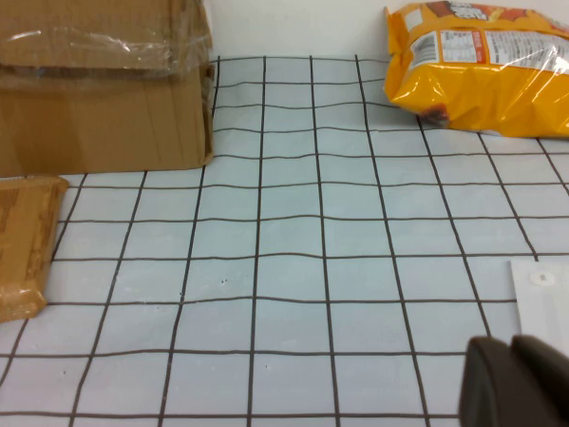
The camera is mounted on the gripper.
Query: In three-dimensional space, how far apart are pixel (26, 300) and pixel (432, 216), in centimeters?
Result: They're about 28.9 cm apart.
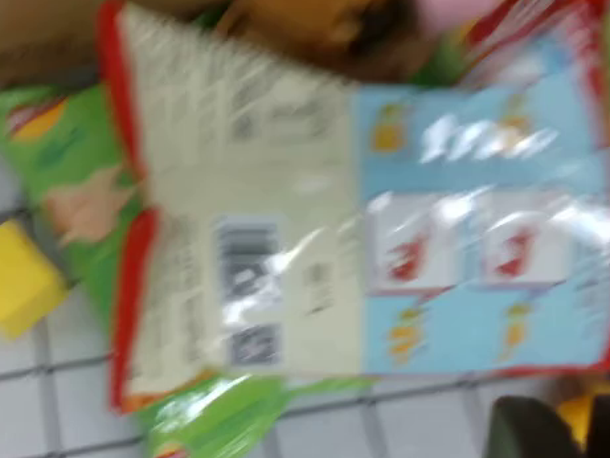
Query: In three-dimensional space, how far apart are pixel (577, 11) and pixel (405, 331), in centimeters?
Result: They're about 13.2 cm apart.
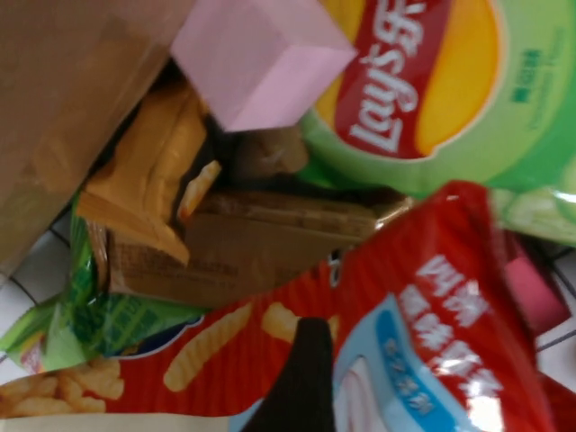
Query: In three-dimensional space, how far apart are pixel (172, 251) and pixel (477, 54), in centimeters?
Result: They're about 11.8 cm apart.
